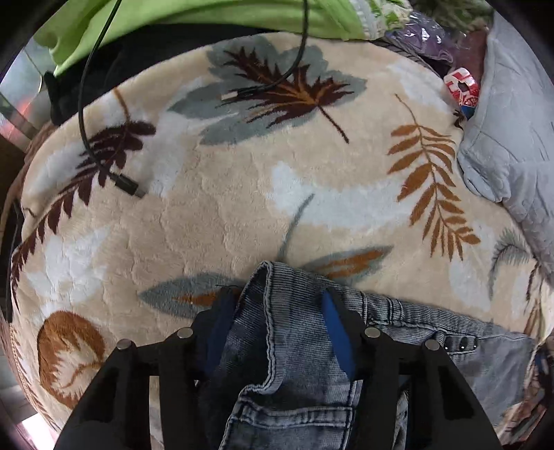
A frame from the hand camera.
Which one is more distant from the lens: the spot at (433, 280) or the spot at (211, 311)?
the spot at (433, 280)
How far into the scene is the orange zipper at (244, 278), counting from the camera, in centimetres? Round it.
can't see any orange zipper
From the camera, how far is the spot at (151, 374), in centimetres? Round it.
6 centimeters
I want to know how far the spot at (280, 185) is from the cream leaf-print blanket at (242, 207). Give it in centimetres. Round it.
3 centimeters
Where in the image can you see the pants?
(294, 350)
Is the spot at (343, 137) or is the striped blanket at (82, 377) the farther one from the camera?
no striped blanket in this image
